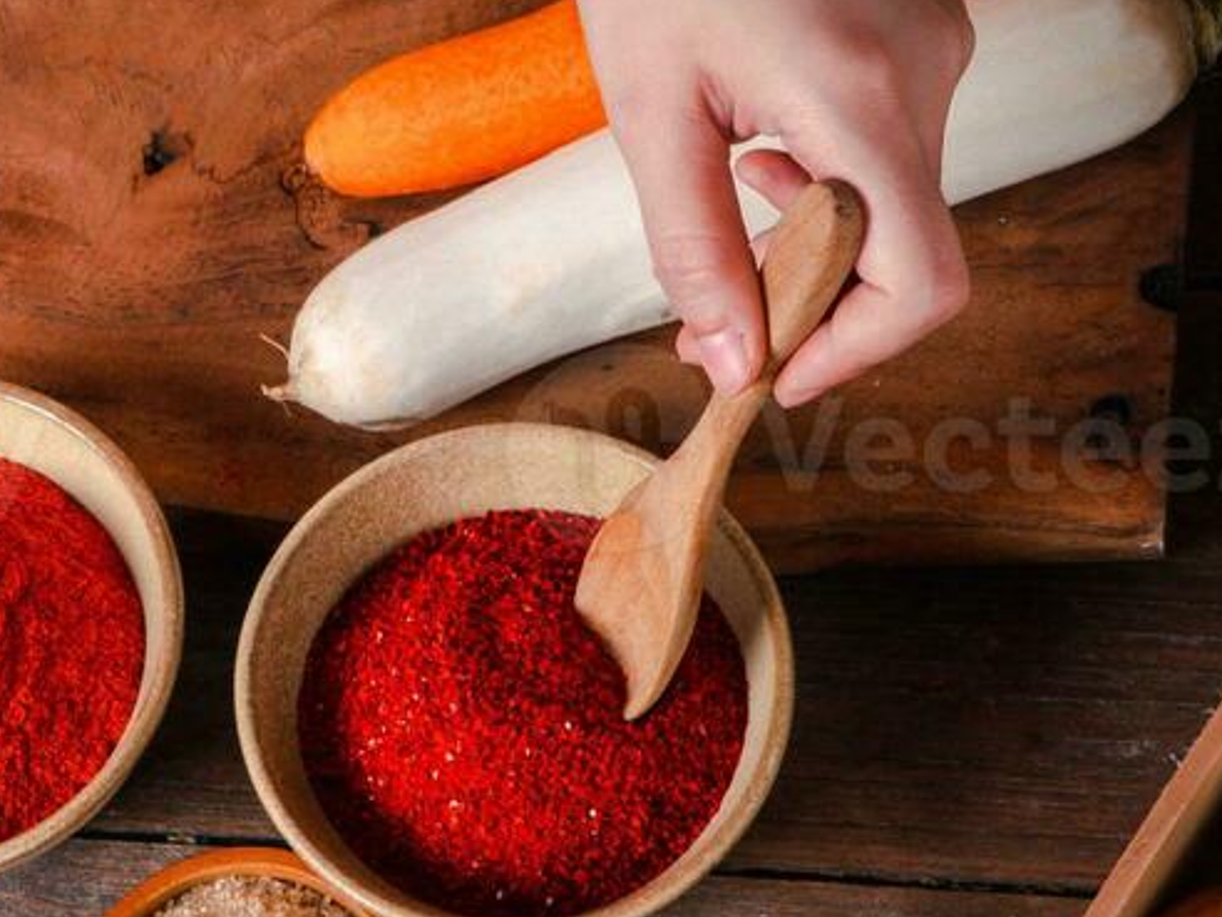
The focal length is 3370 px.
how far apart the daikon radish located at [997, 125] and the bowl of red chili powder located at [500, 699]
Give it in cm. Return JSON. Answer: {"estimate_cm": 16.0}
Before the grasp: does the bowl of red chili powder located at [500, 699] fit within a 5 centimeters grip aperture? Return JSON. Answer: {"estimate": false}
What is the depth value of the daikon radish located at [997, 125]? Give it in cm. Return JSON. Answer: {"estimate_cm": 69.7}
